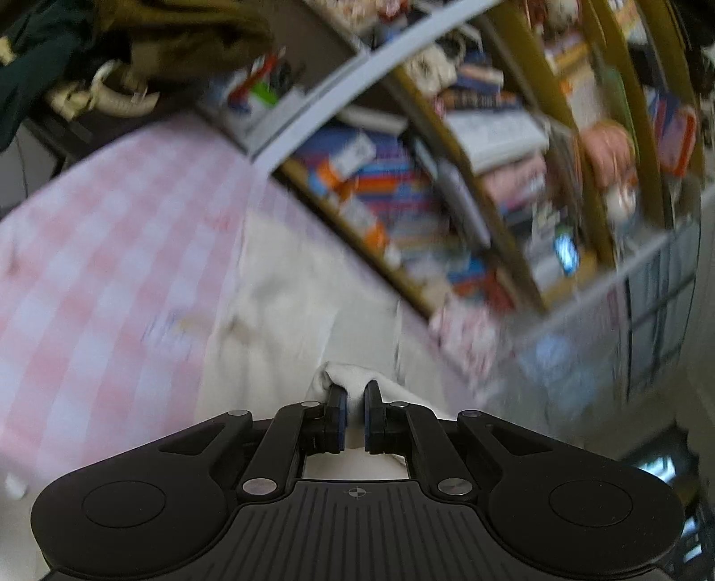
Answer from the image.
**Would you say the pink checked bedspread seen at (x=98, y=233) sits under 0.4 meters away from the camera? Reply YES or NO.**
YES

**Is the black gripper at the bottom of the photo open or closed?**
The gripper is closed, or nearly so, with its fingertips close together.

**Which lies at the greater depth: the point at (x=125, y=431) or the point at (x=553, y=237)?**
point at (x=553, y=237)

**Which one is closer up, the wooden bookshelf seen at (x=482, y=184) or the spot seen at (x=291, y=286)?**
spot seen at (x=291, y=286)

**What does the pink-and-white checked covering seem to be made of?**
Fabric

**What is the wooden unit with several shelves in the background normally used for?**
Storing books and other items

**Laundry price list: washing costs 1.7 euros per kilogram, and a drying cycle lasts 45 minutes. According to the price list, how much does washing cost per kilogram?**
Washing costs 1.7 euros per kilogram.

